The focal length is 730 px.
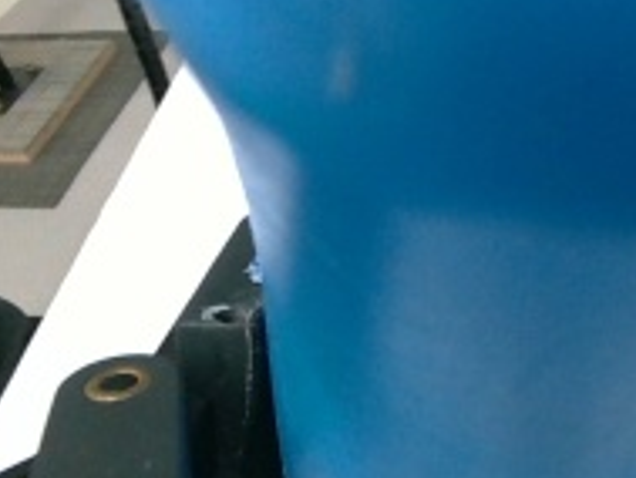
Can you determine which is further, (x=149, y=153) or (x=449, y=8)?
(x=149, y=153)

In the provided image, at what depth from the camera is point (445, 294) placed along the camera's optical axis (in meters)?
0.049

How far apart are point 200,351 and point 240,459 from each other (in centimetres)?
1.2

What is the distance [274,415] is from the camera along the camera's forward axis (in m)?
0.079

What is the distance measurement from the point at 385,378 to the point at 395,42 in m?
0.028

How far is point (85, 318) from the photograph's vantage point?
222 millimetres

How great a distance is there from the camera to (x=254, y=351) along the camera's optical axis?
8.0 cm

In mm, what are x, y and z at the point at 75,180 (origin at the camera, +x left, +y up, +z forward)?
(468, 118, 1510)

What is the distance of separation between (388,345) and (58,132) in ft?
5.555

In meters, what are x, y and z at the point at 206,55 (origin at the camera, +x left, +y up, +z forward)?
(0.007, 0.011, 0.046)

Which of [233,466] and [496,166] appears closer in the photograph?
[496,166]

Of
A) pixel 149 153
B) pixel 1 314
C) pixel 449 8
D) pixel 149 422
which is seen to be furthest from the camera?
pixel 1 314

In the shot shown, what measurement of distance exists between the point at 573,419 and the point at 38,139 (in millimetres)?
1679

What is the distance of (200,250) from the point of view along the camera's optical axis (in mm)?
232

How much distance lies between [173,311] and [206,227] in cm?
3.4

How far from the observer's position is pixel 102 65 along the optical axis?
71.30 inches

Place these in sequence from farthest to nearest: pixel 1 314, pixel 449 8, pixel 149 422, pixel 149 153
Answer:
pixel 1 314
pixel 149 153
pixel 149 422
pixel 449 8

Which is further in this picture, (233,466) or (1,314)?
(1,314)

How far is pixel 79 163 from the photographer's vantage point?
5.065 feet

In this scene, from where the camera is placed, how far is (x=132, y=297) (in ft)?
0.732

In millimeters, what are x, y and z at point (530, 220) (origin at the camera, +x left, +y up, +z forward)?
(-13, 1, 43)

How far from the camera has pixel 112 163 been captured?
152.3cm
